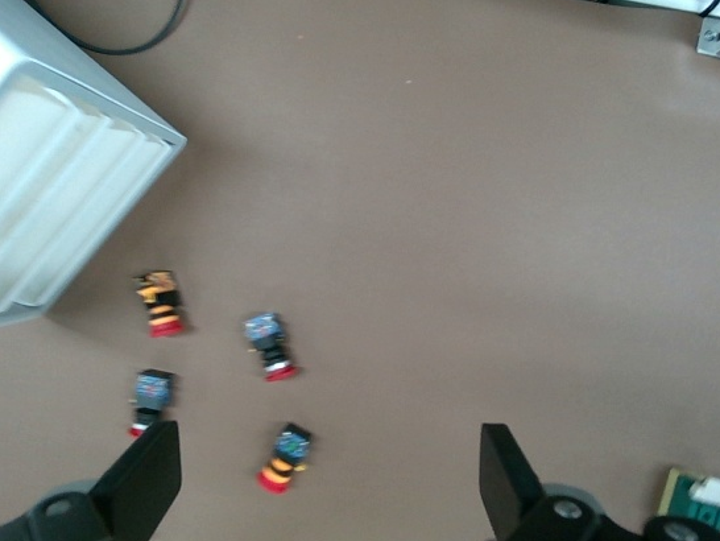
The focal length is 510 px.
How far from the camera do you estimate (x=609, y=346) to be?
1.994 ft

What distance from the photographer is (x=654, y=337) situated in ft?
1.986

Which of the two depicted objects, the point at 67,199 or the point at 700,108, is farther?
the point at 700,108

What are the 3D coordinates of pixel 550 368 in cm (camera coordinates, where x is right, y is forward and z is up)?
(22.8, 61.2, -11.7)

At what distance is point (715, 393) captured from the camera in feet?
1.994

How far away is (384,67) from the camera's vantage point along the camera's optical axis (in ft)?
1.949

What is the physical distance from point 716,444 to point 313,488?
49.0 cm

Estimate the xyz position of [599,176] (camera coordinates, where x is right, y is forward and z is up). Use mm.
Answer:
(281, 594, 111)

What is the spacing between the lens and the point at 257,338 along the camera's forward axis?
594mm

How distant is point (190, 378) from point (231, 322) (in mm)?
86

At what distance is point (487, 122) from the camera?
59.4 cm

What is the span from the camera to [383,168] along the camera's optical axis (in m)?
0.602

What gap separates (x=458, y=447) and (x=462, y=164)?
34.1 cm

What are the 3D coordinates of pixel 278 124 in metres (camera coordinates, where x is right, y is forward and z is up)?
(-0.096, 0.603, 0.173)

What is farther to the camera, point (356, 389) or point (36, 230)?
point (356, 389)

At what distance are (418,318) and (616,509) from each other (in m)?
0.336

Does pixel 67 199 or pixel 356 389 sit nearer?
pixel 67 199

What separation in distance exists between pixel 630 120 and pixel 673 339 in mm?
264

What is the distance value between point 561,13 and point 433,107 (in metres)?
0.183

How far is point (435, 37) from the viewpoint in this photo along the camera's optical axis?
59.0 cm

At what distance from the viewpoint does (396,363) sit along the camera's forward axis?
24.32 inches
